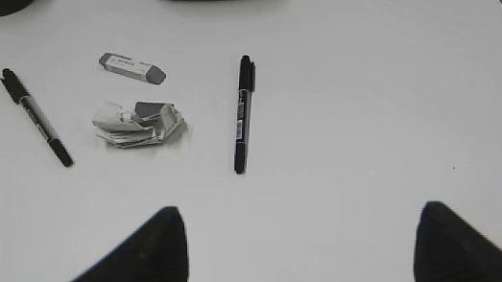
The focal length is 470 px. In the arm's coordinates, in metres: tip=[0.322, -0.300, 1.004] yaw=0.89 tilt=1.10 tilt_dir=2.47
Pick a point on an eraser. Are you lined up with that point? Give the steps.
Eraser: pixel (125, 65)
Where the gripper would land, going straight down: below the picture
Offset right in the picture ≈ -0.168 m
Offset up in the picture ≈ 0.290 m
Picture right, in the arm's axes = (cos(yaw), sin(yaw)) = (cos(0.89), sin(0.89)) = (0.629, 0.777)
Picture up, in the arm's axes = (-sin(yaw), cos(yaw)) = (-0.777, 0.629)
Move = offset right · picture right + offset up · picture up = -0.168 · (0.629, 0.777) + 0.290 · (-0.777, 0.629) = (-0.331, 0.052) m
Target = tip + move = (0.322, -0.300) + (-0.331, 0.052) = (-0.009, -0.248) m
Distance to move = √((-0.331)² + 0.052²) = 0.335 m
Lined up (within 0.02 m)? 0.335 ≥ 0.02, so no
